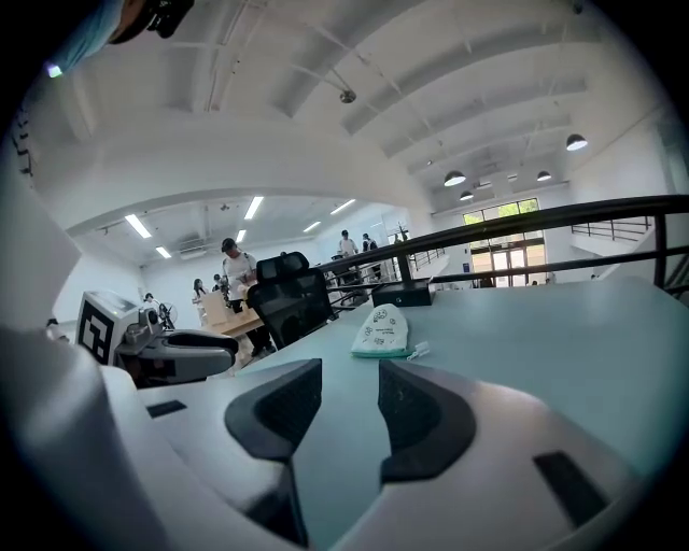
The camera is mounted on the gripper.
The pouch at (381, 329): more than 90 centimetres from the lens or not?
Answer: No
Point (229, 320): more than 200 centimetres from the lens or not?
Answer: No
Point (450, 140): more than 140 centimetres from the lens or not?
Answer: Yes
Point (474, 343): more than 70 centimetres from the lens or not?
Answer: No
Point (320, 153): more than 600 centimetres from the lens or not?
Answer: No
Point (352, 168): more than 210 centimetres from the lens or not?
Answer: Yes
